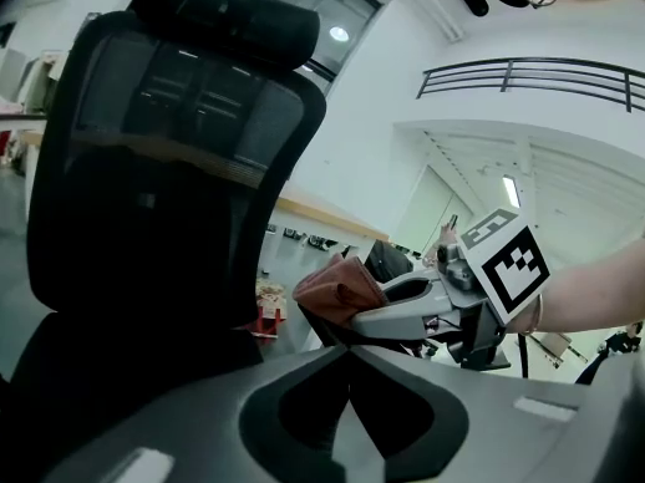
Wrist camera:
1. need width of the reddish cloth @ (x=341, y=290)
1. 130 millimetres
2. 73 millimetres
2
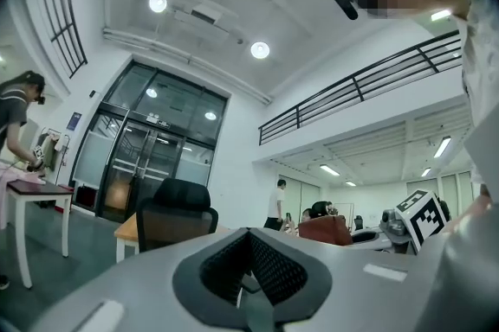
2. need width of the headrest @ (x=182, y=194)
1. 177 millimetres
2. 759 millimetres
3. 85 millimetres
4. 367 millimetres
1
